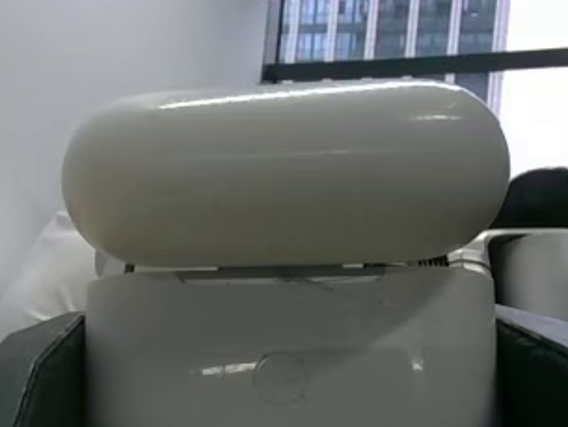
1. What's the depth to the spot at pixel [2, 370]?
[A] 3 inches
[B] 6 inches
A
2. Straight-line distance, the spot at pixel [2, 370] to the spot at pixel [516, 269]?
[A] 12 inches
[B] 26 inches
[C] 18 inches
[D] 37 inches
A
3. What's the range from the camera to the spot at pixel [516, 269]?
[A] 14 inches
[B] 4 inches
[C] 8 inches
A
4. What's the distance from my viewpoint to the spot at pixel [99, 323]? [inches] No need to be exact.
4 inches
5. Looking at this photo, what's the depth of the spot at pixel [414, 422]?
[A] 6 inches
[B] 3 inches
B
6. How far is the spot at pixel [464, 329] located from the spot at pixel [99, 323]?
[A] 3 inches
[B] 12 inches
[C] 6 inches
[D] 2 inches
D
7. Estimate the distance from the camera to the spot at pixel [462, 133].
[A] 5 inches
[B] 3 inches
B
